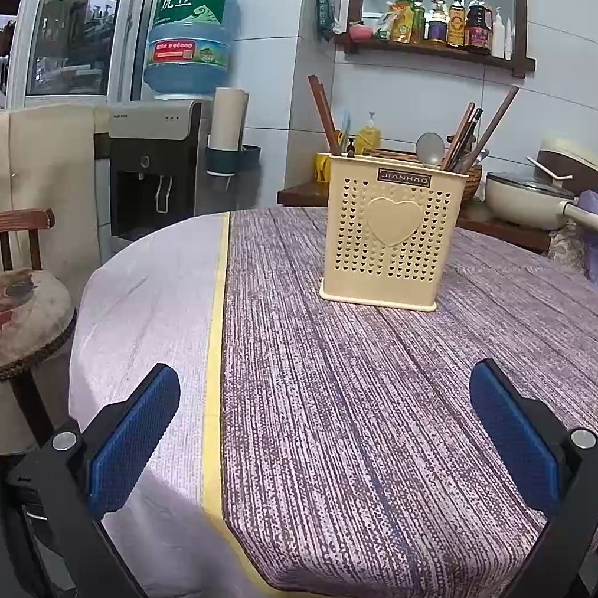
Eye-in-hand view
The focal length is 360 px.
Suppose the pot at <530, 202> moved straight down the image without any sideways drift. Would it end up in the left half of the frame?
Options: no | yes
Answer:
no
With the camera turning leftward, would whatever is at the centre of the current view leave the shot earlier or later than the pot at <530, 202>?
Options: later | earlier
Answer:
later
